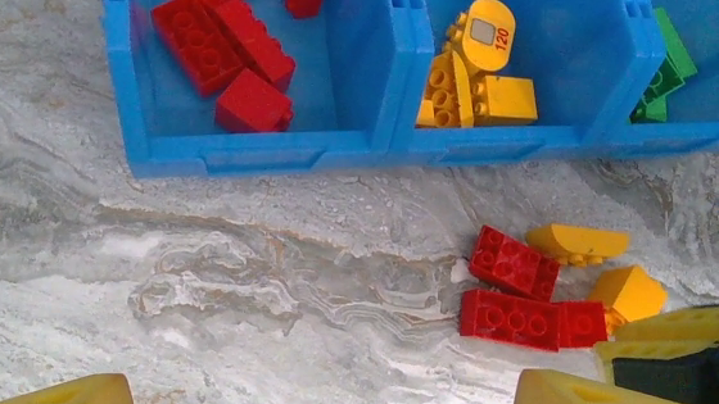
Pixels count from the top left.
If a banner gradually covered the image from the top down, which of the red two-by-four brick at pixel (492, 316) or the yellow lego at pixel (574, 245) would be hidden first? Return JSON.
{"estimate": "the yellow lego"}
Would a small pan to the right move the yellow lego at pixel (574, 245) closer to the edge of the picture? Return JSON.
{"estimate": "no"}
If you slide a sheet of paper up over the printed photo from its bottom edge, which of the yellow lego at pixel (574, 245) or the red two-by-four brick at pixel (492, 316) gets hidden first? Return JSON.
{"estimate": "the red two-by-four brick"}
